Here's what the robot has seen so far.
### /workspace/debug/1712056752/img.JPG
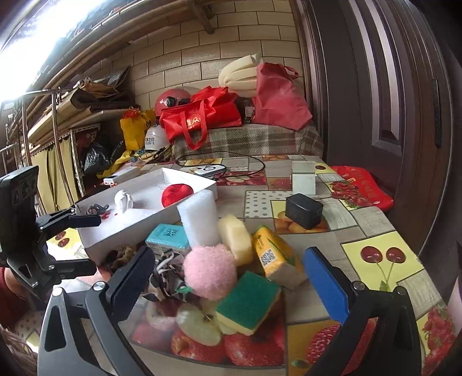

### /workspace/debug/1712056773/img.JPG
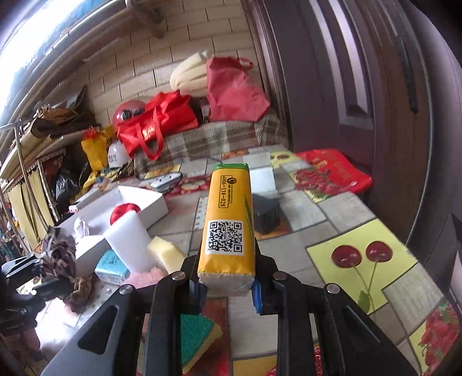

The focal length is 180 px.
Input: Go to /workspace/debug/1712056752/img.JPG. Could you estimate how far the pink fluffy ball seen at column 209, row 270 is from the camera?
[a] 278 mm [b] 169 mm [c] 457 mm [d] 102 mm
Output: [b]
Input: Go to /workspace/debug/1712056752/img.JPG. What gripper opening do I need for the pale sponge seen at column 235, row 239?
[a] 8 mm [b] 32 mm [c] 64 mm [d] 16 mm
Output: [b]
